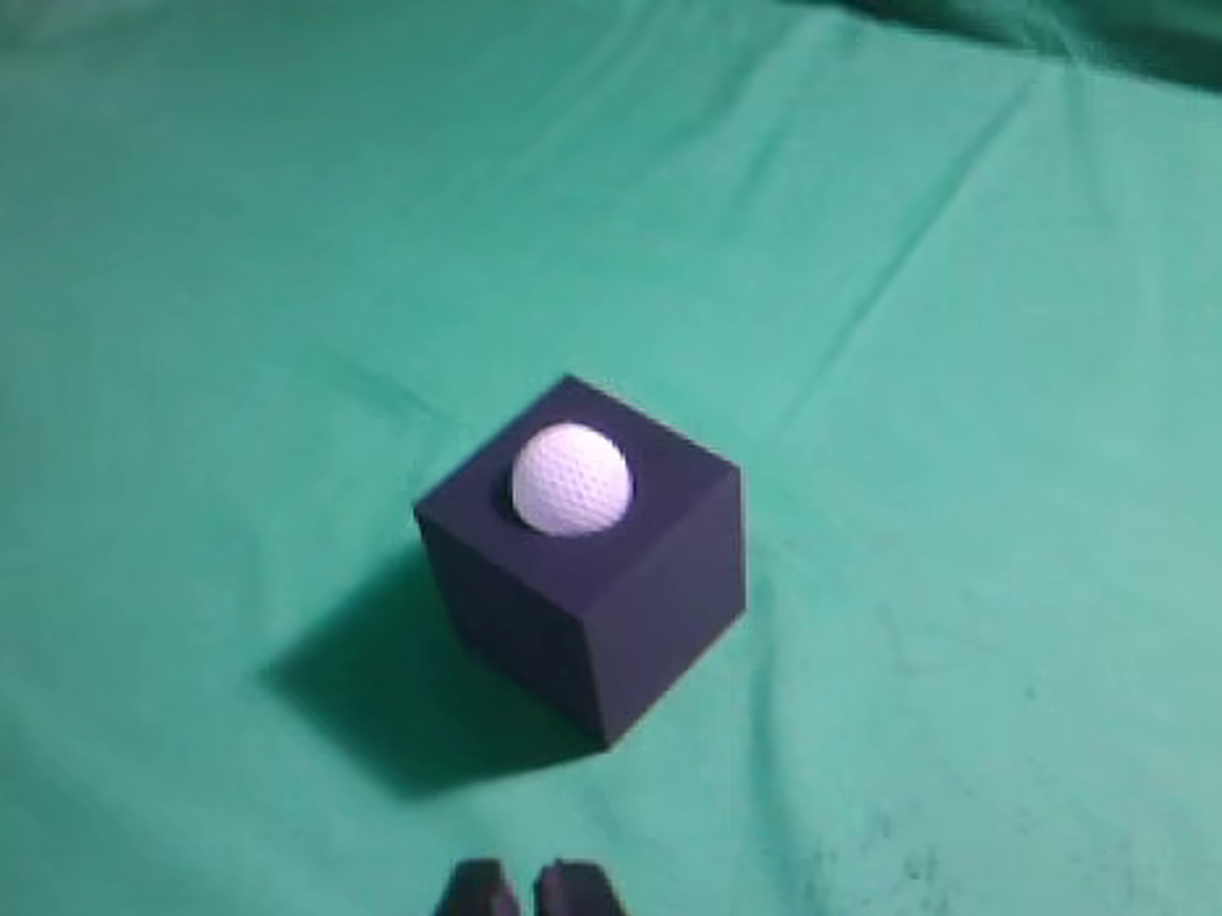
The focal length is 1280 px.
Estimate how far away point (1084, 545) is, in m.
0.478
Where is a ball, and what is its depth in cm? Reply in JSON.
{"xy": [571, 477], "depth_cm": 41.2}
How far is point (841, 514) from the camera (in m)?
0.506
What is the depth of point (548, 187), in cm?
66.7
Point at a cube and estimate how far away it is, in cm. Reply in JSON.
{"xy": [613, 590], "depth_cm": 40.0}
